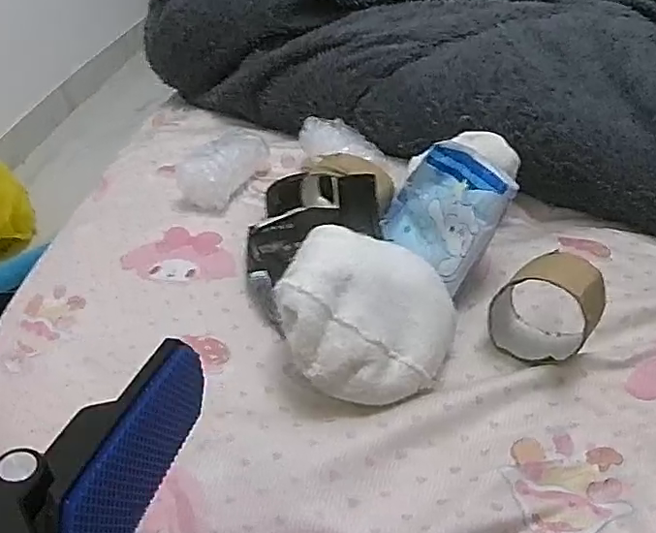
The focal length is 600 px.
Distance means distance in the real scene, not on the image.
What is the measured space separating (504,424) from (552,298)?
5.9 centimetres

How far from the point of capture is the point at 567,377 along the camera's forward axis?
242 mm

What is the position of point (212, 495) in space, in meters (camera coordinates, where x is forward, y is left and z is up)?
(0.219, 0.047, -0.090)

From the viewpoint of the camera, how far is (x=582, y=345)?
235mm

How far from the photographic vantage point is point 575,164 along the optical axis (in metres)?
0.316

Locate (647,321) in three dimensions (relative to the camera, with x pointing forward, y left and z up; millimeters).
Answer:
(255, -150, -31)

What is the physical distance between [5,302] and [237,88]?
1.251 ft

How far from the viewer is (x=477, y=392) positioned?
0.237 metres

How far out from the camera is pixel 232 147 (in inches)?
14.69

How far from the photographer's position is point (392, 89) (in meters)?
0.380

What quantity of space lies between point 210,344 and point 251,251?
0.055 metres

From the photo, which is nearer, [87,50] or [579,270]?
[579,270]

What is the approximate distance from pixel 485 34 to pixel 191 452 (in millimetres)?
320

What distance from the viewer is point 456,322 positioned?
0.276m

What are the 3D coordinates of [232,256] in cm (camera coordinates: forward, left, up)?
(32.7, 5.3, 0.5)

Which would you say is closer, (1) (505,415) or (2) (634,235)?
(1) (505,415)

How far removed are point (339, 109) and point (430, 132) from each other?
0.240ft

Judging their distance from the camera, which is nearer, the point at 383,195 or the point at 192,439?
the point at 192,439

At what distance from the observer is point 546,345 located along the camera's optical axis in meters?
0.243

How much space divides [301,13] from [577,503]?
1.279 ft

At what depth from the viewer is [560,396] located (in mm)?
237

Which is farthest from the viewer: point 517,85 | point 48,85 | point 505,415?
point 48,85

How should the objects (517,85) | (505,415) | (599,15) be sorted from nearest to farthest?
(505,415) → (517,85) → (599,15)
